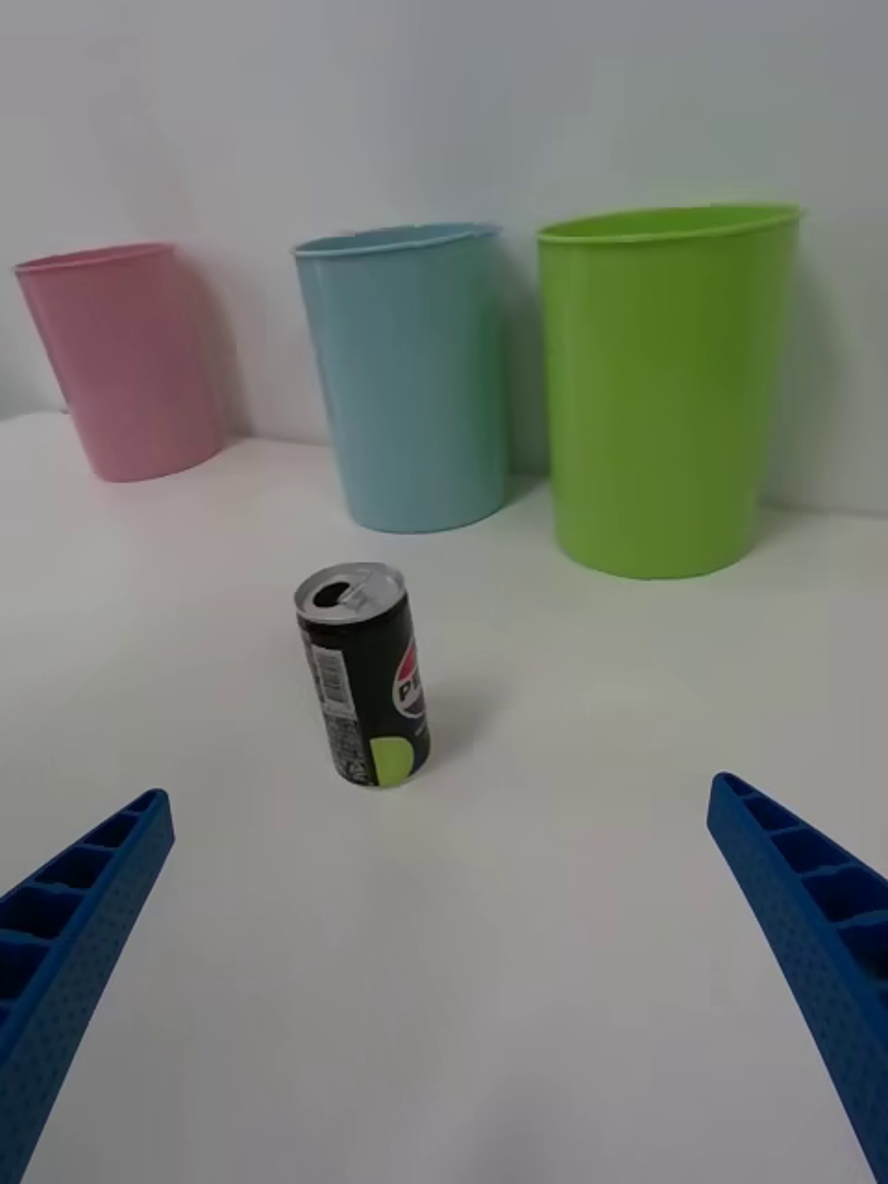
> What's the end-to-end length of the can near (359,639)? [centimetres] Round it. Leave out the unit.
11
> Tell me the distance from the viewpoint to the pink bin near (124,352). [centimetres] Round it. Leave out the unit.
73
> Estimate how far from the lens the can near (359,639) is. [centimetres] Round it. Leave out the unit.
32
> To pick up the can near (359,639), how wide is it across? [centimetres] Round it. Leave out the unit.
5
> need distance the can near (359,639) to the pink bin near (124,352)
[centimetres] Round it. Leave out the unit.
57
